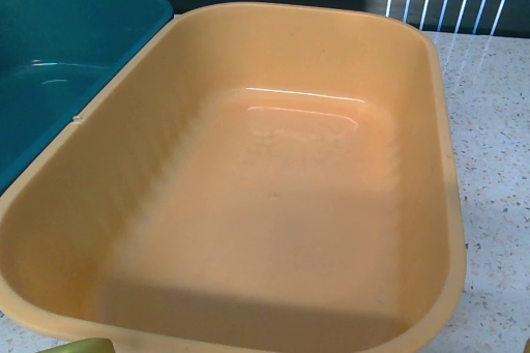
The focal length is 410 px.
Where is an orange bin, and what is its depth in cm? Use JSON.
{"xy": [242, 217], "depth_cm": 22.3}
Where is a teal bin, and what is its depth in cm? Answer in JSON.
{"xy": [56, 39], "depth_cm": 31.1}
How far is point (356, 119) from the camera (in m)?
0.29
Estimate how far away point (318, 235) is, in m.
0.22
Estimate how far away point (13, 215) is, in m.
0.14
